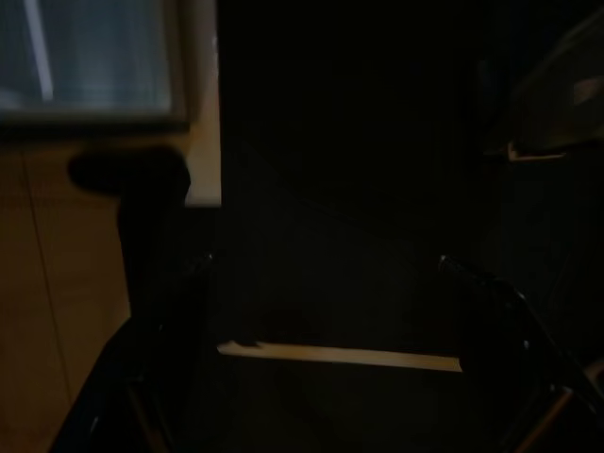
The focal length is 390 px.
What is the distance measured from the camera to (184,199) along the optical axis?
0.615 metres

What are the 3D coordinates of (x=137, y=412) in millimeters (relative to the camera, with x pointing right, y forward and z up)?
(-29, 67, -33)

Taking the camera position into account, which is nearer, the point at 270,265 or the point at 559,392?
the point at 559,392

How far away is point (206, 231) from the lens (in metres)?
0.630

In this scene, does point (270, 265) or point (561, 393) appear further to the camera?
point (270, 265)

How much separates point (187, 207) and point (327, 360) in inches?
13.88

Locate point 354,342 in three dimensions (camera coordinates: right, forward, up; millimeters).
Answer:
(84, 655, -199)

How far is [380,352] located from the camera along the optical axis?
651 millimetres

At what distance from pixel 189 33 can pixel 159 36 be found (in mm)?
58

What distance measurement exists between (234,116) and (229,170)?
0.272 ft

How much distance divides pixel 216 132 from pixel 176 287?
543 millimetres

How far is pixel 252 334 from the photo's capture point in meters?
0.670

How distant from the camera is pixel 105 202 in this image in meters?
0.624

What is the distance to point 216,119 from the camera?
591 millimetres

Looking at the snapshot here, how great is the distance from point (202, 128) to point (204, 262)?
21.09 inches

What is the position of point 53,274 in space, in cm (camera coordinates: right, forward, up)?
(-43.8, 66.4, -8.4)

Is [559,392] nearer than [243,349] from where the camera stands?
Yes

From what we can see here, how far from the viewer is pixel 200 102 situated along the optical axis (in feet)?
1.917

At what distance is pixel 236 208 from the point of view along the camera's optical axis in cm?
62.1

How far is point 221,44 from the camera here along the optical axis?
22.37 inches

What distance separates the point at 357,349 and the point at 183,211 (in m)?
0.370
